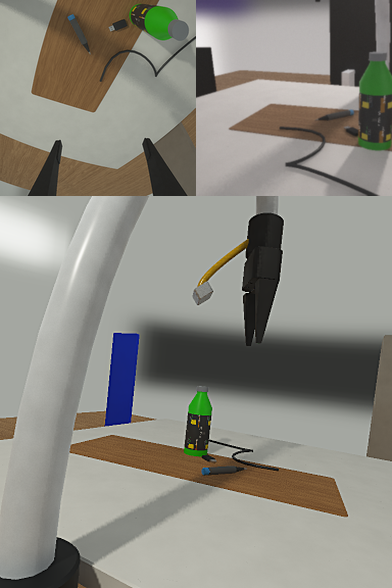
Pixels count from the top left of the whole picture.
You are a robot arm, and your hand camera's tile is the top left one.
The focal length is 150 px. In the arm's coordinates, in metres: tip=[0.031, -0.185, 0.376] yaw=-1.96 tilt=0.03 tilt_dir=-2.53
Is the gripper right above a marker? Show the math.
Marker: at (79, 32)
Where the gripper would land: (92, 47)
Gap right in the picture ≈ -0.031 m
Gap up in the picture ≈ 0.044 m
Picture right, in the arm's axes = (cos(yaw), sin(yaw)) = (cos(-1.96), sin(-1.96)) = (-0.379, -0.925)
Picture up, in the arm's axes = (-sin(yaw), cos(yaw)) = (0.925, -0.379)
Move = gap right × picture right + gap up × picture up = -0.031 × (-0.379, -0.925) + 0.044 × (0.925, -0.379) = (0.052, 0.012) m
Target = tip + move = (0.031, -0.185) + (0.052, 0.012) = (0.083, -0.173) m
Length of the move = √(0.052² + 0.012²) = 0.053 m
Lined up (within 0.02 m)? 0.053 ≥ 0.02, so no
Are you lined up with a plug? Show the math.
Plug: at (118, 25)
Where the gripper would land: (92, 47)
Gap right in the picture ≈ 0.060 m
Gap up in the picture ≈ 0.058 m
Picture right, in the arm's axes = (cos(yaw), sin(yaw)) = (cos(-1.96), sin(-1.96)) = (-0.379, -0.925)
Picture up, in the arm's axes = (-sin(yaw), cos(yaw)) = (0.925, -0.379)
Move = gap right × picture right + gap up × picture up = 0.060 × (-0.379, -0.925) + 0.058 × (0.925, -0.379) = (0.031, -0.077) m
Target = tip + move = (0.031, -0.185) + (0.031, -0.077) = (0.062, -0.262) m
Length of the move = √(0.031² + (-0.077)²) = 0.083 m
Lined up (within 0.02 m)? 0.083 ≥ 0.02, so no
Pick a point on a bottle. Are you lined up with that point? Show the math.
Bottle: at (158, 22)
Where the gripper would land: (92, 47)
Gap right in the picture ≈ 0.097 m
Gap up in the picture ≈ 0.091 m
Picture right, in the arm's axes = (cos(yaw), sin(yaw)) = (cos(-1.96), sin(-1.96)) = (-0.379, -0.925)
Picture up, in the arm's axes = (-sin(yaw), cos(yaw)) = (0.925, -0.379)
Move = gap right × picture right + gap up × picture up = 0.097 × (-0.379, -0.925) + 0.091 × (0.925, -0.379) = (0.047, -0.124) m
Target = tip + move = (0.031, -0.185) + (0.047, -0.124) = (0.078, -0.309) m
Length of the move = √(0.047² + (-0.124)²) = 0.133 m
Lined up (within 0.02 m)? 0.133 ≥ 0.02, so no
